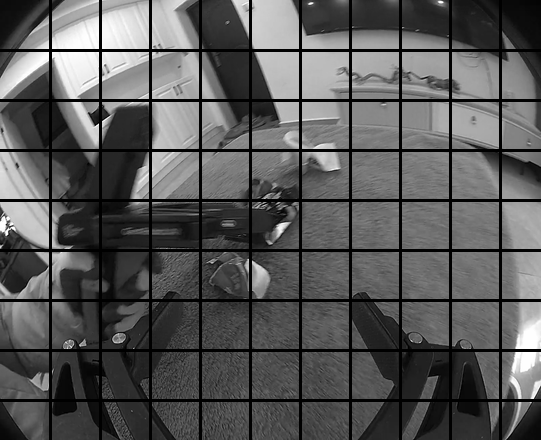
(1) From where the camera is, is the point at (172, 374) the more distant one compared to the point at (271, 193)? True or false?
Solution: False.
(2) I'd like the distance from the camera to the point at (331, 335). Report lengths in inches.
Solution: Around 5.4 inches.
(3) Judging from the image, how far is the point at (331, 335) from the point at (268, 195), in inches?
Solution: Around 6.1 inches.
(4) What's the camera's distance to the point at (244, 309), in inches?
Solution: Around 7.0 inches.
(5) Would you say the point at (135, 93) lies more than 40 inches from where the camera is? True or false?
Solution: True.
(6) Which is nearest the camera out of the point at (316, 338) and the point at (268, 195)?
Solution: The point at (316, 338).
